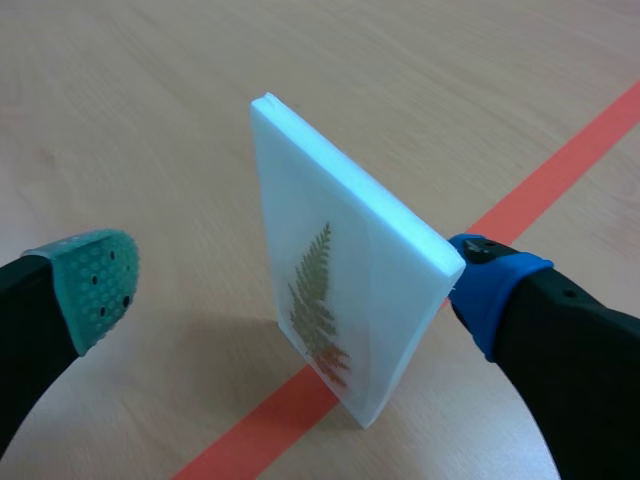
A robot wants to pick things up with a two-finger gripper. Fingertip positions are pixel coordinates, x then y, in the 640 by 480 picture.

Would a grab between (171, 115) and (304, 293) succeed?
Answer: No

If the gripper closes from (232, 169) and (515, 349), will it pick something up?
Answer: Yes

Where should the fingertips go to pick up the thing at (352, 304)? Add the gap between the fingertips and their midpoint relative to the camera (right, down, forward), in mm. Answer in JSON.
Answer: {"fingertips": [[235, 167], [497, 383]], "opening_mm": 88, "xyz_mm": [4, 4, 96]}

